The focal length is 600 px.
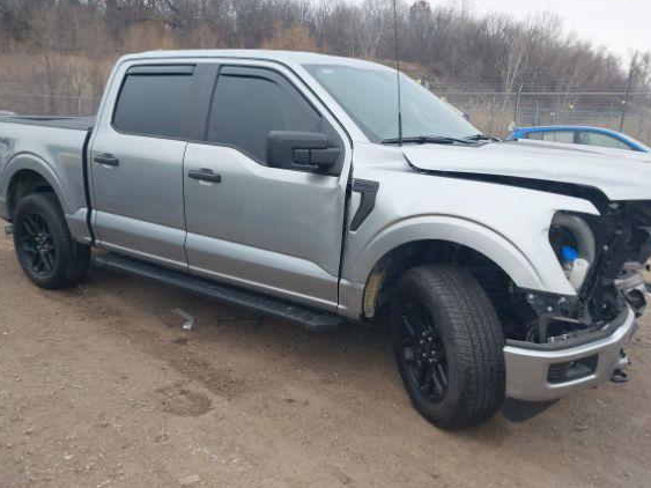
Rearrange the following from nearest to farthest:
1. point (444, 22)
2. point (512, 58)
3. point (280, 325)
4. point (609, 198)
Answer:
point (609, 198)
point (280, 325)
point (444, 22)
point (512, 58)

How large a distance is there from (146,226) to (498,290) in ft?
8.65

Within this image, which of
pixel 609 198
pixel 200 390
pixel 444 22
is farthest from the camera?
pixel 444 22

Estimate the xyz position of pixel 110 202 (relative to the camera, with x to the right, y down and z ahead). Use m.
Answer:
(-1.70, -0.32, 4.77)

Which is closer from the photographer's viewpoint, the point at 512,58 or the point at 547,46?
the point at 512,58

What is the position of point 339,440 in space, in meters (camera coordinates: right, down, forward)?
(0.08, 1.06, 3.25)

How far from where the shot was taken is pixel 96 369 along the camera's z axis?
3.97m

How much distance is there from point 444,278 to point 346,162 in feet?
2.86

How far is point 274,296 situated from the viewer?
3.97 meters

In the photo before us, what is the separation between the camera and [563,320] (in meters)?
2.93

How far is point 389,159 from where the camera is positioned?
3432mm

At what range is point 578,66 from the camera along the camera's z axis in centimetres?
2613

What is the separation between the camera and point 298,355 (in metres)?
4.30

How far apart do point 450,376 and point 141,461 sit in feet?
5.27

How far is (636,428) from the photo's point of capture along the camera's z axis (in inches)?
138

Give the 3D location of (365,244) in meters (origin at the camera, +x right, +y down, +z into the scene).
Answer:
(0.23, 0.00, 3.40)

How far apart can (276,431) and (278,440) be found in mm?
82

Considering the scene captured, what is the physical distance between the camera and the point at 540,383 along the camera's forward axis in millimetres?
2829

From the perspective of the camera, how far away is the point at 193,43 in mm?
33668

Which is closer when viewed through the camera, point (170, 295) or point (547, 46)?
point (170, 295)

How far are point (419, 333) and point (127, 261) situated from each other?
264 cm

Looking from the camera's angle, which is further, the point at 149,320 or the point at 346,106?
the point at 149,320

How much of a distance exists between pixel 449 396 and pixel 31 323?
3.37 metres
